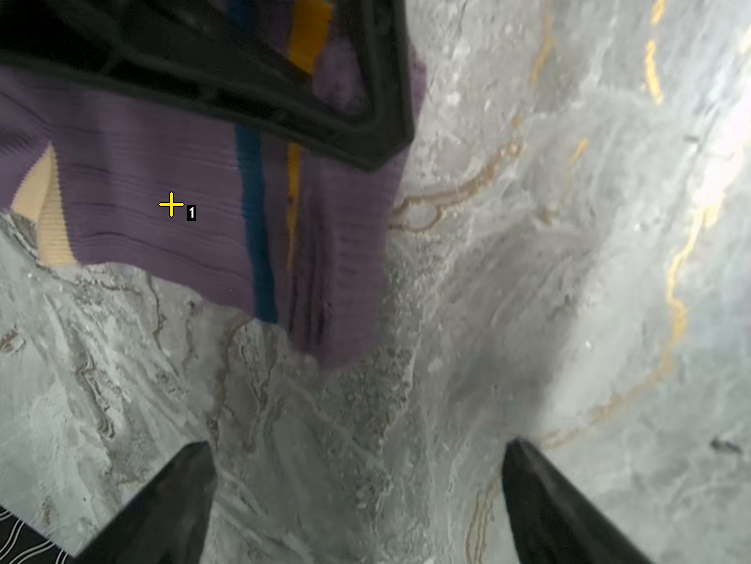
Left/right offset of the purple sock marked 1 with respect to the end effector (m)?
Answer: 0.065 m left
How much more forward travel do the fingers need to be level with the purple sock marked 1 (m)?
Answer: approx. 0.071 m
